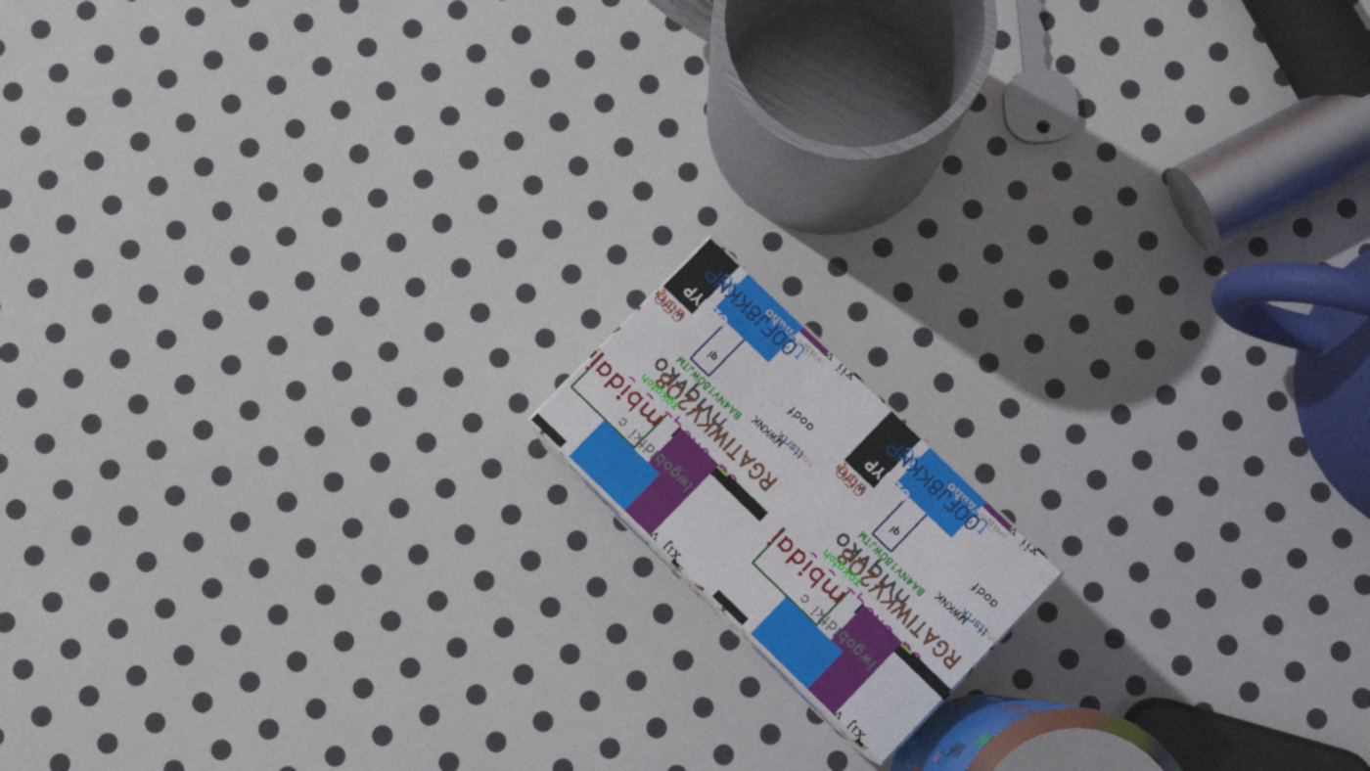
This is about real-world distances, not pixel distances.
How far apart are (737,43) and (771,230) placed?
0.053 metres

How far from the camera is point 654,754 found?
557 millimetres

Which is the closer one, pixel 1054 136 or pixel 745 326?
pixel 745 326

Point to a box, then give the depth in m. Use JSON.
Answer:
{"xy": [794, 501], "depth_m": 0.489}

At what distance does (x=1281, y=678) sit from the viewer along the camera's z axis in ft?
1.839

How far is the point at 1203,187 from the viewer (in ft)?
1.809

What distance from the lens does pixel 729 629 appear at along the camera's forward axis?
22.11 inches

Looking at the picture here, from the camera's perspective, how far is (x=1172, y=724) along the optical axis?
0.551 meters

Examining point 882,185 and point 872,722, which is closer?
point 872,722

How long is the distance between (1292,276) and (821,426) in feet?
0.394

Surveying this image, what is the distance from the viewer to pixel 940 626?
1.594 ft

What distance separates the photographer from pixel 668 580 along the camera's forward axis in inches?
22.18

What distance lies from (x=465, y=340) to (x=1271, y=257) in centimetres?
22.8

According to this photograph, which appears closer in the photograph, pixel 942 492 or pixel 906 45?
pixel 942 492

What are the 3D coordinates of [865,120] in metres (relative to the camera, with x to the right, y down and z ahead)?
(0.051, -0.075, 0.576)

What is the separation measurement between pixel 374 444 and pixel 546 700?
8.5 cm

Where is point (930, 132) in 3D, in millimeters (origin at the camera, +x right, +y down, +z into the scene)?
(59, -60, 488)

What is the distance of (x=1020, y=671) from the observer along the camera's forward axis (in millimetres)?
561
